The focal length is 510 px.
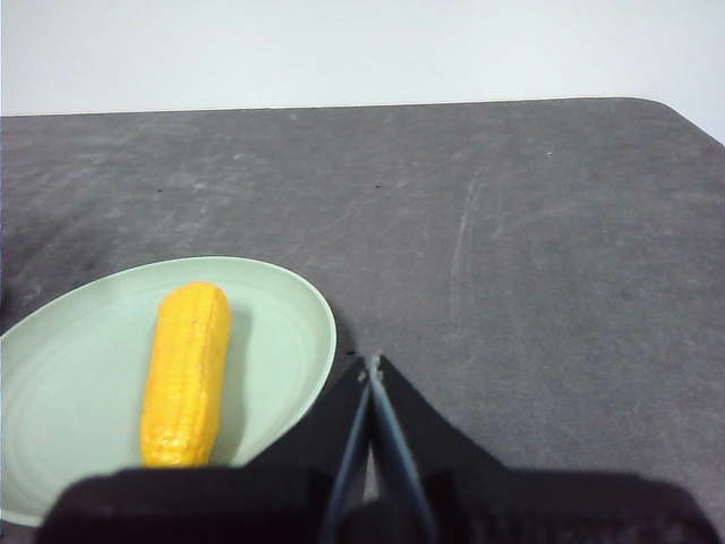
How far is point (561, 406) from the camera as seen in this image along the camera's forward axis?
27.5cm

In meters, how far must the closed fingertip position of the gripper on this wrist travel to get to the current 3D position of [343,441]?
0.047

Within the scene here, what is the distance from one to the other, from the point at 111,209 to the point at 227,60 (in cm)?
34.3

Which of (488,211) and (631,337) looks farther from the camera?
(488,211)

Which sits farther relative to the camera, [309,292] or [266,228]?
[266,228]

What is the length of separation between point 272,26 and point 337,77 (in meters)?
0.110

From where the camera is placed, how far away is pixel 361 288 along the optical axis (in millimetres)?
375

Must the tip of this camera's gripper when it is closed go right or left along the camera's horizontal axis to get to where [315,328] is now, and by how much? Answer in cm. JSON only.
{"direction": "left", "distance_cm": 3.5}

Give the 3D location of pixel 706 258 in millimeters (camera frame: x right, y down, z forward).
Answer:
(250, -9, 383)

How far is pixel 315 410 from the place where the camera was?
0.098m

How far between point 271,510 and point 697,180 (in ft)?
1.833

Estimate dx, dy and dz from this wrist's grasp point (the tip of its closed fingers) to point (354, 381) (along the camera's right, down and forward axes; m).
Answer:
(-0.004, -0.002, -0.022)

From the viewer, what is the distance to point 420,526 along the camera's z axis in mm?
76

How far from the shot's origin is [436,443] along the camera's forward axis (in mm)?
87

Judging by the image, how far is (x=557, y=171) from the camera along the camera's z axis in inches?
20.82

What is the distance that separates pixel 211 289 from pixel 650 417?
255 mm

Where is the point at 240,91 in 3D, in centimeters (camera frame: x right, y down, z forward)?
(-19.6, -26.9, 76.8)

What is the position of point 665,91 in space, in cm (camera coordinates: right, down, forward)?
(41.5, -25.3, 72.4)

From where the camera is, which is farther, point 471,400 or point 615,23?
point 615,23

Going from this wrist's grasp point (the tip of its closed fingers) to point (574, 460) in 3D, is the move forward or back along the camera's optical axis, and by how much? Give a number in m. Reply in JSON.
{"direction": "forward", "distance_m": 0.113}

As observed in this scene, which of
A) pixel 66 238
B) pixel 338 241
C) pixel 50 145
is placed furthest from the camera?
pixel 50 145

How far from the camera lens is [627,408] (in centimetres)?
27.2

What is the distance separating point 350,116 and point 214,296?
48.2 centimetres

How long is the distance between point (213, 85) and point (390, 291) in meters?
0.553

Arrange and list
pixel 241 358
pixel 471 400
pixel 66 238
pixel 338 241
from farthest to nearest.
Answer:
pixel 66 238 → pixel 338 241 → pixel 241 358 → pixel 471 400

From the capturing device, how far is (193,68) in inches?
29.66

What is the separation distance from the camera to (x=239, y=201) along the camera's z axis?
50.9cm
